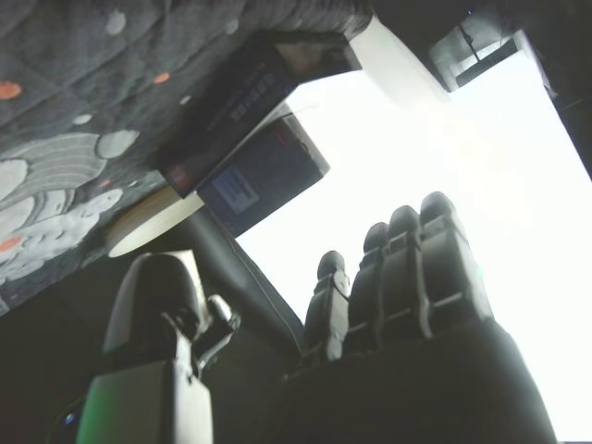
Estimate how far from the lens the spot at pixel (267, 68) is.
I'd say 156 mm.
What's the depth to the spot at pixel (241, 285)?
The spot at pixel (241, 285) sits about 699 mm away.
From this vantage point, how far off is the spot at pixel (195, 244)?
Maybe 693 mm.
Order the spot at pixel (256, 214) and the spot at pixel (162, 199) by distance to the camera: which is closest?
The spot at pixel (256, 214) is closest.
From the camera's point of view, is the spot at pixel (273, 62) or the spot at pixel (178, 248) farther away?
The spot at pixel (178, 248), I'd say.
